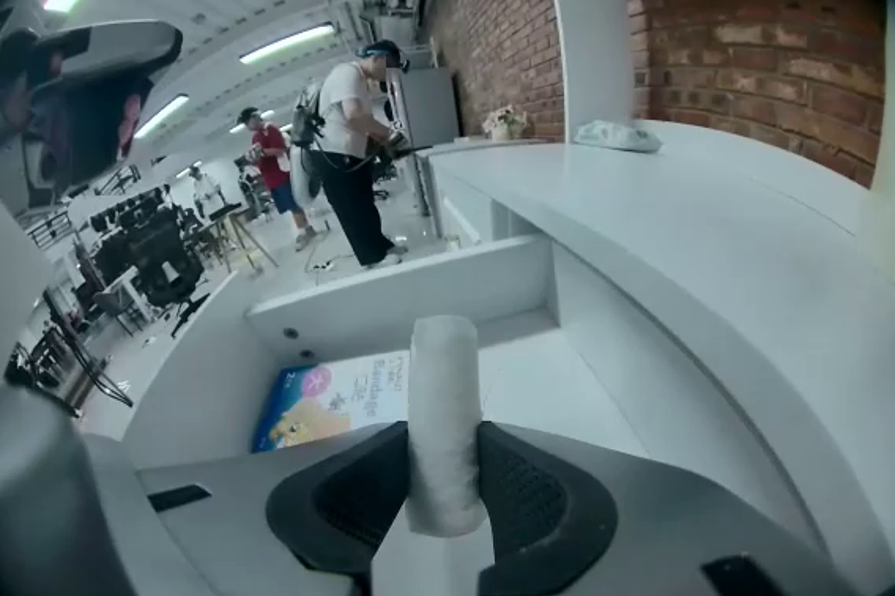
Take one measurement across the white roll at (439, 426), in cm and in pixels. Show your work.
Real size ≈ 3.1 cm
Opposite edges: (408, 426), (478, 426)
Apparent size = 478 - 408 = 70 px
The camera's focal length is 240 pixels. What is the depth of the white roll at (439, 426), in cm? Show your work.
Depth = focal length · real size / apparent size = 240 · 3.1 / 70 = 10.6 cm
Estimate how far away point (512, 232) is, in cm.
21.9
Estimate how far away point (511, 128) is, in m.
1.055
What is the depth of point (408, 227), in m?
2.264
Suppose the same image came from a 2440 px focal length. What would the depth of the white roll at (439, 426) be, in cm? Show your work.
Depth = focal length · real size / apparent size = 2440 · 3.1 / 70 = 108.1 cm
